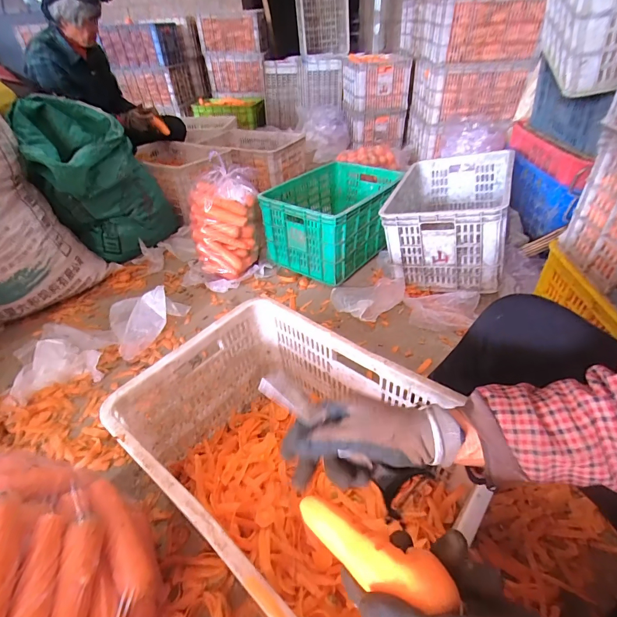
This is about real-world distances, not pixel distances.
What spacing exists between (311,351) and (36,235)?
39.35 inches

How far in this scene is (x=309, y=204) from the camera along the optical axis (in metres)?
1.415

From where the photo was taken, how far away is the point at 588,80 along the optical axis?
84.1 cm

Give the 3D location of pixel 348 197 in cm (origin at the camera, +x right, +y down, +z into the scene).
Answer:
(17.7, -48.3, 151.9)

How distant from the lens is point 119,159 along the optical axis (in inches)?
48.56

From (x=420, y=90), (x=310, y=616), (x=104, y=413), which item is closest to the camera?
(x=310, y=616)

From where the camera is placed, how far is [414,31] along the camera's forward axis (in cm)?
197.1

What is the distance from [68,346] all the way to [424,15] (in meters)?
2.269

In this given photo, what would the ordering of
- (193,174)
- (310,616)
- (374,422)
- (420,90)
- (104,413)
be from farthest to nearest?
(420,90) > (193,174) > (104,413) > (310,616) > (374,422)

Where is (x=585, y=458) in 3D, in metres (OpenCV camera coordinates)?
(0.236, 0.127, 0.292)

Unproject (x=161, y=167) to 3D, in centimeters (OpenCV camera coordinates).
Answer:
(-63.2, -61.0, 153.0)

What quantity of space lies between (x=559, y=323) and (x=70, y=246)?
4.578ft

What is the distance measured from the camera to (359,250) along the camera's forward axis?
126.3 centimetres

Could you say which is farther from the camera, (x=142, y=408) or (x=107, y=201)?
(x=107, y=201)

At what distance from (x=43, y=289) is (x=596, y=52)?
1.636 metres

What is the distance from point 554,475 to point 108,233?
1452 millimetres

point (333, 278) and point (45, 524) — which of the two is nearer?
point (45, 524)

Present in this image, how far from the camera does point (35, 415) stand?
0.854 meters

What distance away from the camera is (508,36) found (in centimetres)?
154.2

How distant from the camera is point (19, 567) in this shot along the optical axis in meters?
0.451

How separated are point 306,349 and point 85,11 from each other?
175.8 cm

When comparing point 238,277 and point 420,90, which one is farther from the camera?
point 420,90

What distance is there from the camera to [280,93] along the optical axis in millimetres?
2546
